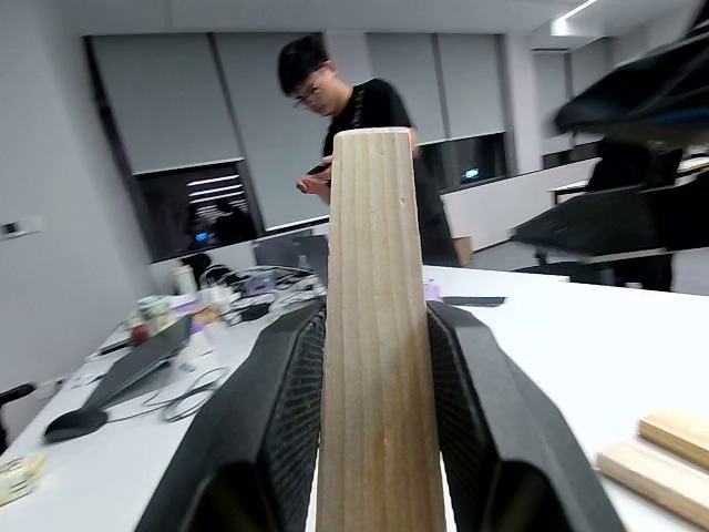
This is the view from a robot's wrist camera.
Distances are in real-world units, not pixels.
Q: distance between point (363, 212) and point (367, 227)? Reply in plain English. They're about 0.6 centimeters apart.
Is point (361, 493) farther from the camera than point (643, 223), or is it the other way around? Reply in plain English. My answer is point (643, 223).
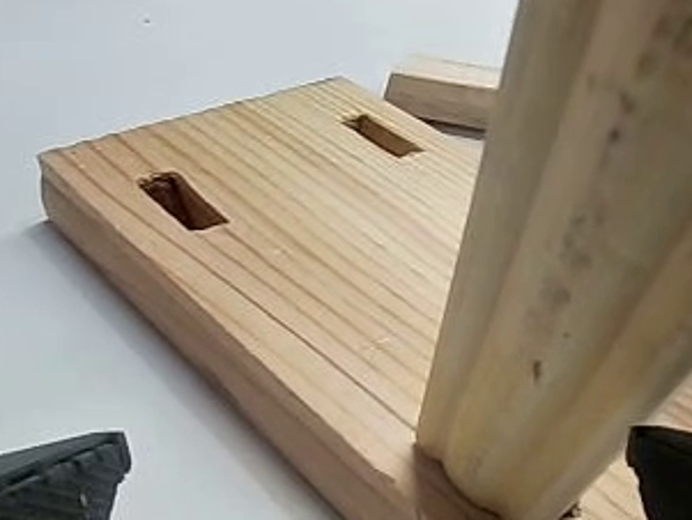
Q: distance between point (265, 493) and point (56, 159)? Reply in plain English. They're about 14.2 centimeters apart.
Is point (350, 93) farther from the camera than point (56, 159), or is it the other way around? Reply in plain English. My answer is point (350, 93).
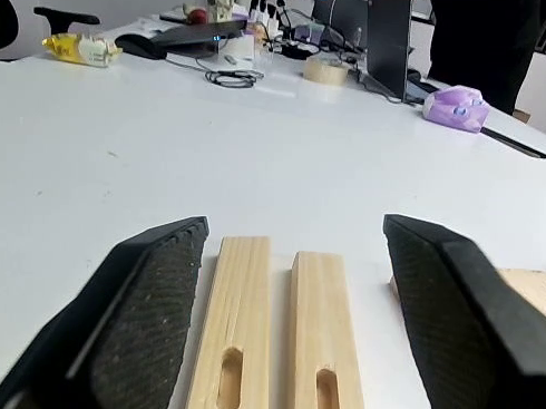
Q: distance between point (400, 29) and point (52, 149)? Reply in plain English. They're about 82.0 centimeters apart.
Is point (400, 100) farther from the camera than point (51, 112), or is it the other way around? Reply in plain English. My answer is point (400, 100).
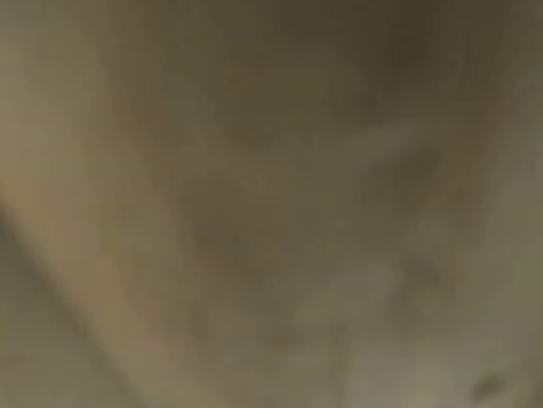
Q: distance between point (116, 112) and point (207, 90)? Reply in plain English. They're about 0.7 centimeters apart.
